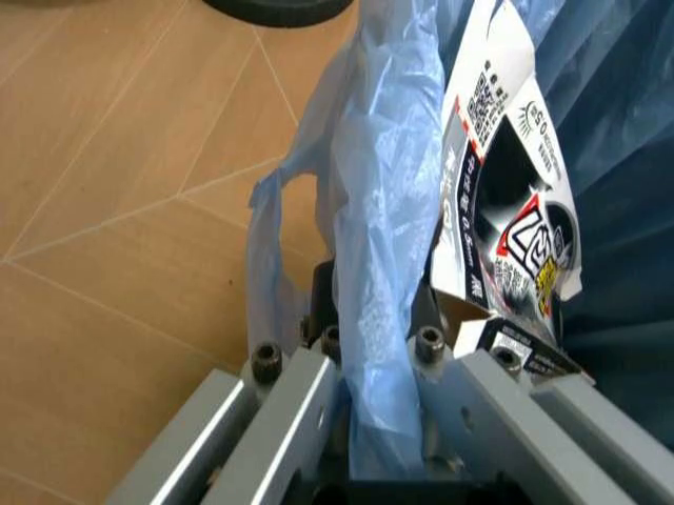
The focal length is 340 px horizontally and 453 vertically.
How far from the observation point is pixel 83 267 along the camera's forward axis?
41.9cm

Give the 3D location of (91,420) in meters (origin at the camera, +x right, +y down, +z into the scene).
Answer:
(-0.262, 0.136, 0.366)

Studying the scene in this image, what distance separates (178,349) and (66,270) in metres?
0.157

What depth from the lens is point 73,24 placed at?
552 mm

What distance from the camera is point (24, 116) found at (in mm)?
477

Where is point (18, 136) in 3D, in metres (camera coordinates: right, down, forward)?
(-0.431, -0.120, 0.464)

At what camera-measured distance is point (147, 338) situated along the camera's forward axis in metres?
0.406

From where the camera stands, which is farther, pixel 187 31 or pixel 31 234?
pixel 187 31

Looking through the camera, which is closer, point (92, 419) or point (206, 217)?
point (92, 419)

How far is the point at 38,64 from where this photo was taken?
0.513 m

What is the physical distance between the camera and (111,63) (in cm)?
53.9

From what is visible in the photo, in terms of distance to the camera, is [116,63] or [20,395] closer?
[20,395]

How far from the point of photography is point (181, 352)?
40.8 cm

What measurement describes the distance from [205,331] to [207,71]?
0.343 meters

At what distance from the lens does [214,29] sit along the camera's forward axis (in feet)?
2.003

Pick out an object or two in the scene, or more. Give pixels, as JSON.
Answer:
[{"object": "black-and-white printed carton", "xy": [506, 201]}]

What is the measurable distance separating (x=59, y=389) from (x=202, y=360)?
0.487ft

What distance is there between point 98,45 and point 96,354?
38.8cm
